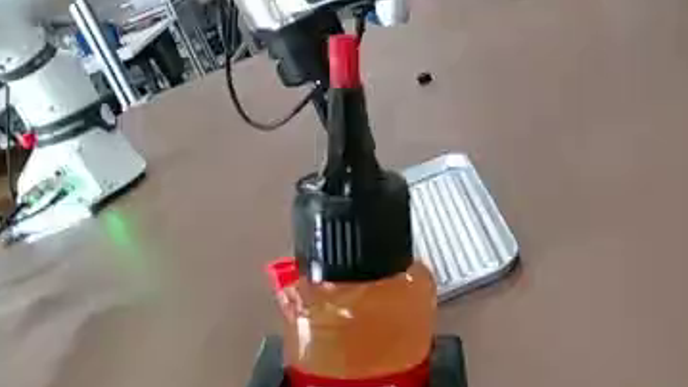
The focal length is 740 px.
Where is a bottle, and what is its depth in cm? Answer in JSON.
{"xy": [357, 299], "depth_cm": 12.6}
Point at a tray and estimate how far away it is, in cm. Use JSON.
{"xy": [468, 248], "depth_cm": 66.4}
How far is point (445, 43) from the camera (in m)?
1.32
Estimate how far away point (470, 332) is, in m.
0.56
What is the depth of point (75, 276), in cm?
95.2
